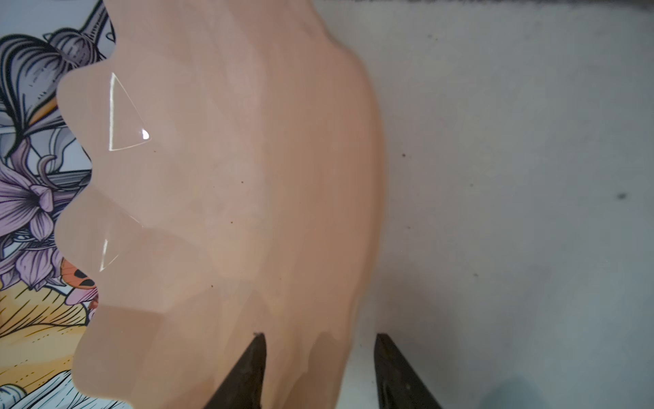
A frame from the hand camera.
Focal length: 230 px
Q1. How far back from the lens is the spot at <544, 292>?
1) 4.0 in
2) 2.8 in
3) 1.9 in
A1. 2

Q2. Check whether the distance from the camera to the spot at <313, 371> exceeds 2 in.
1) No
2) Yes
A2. 2

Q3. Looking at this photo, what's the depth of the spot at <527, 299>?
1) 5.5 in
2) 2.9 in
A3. 2

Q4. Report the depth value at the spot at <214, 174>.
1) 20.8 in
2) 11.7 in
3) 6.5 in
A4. 3

